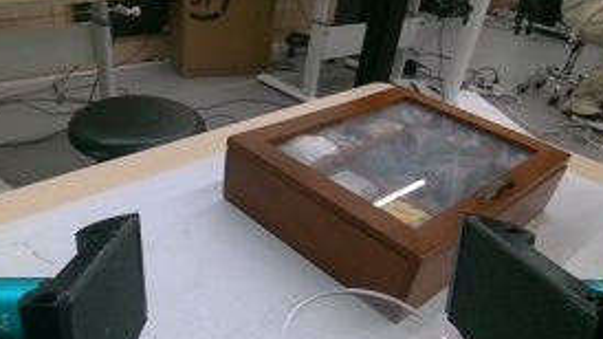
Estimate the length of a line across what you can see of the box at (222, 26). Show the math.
True size ≈ 55.9 cm
Opposite edges: (170, 26), (271, 26)
Size in pixels = 271 − 170 = 101 px
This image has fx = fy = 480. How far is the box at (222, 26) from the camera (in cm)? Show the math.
Distance = focal length × true size ÷ size in pixels = 480 × 55.9 ÷ 101 = 265.7 cm
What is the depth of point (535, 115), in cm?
265.9
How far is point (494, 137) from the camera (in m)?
0.476
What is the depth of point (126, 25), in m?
2.571
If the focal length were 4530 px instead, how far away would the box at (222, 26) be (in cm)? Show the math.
Distance = focal length × true size ÷ size in pixels = 4530 × 55.9 ÷ 101 = 2507.2 cm
